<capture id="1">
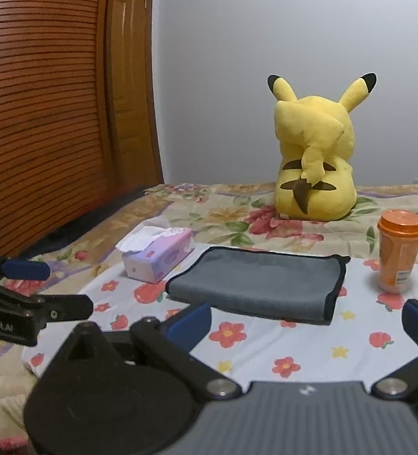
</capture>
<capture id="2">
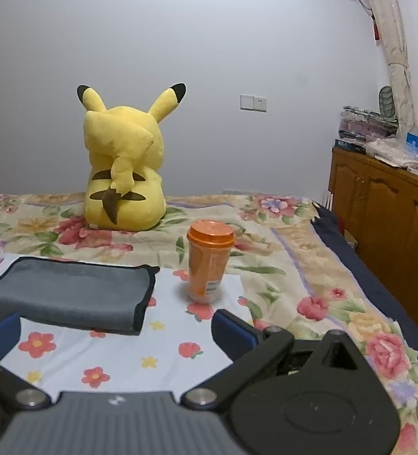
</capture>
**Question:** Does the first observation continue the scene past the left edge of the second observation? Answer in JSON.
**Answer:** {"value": "yes"}

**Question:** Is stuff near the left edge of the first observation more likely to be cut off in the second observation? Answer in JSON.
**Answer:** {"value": "yes"}

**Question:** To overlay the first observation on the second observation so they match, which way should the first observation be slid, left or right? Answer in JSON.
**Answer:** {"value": "left"}

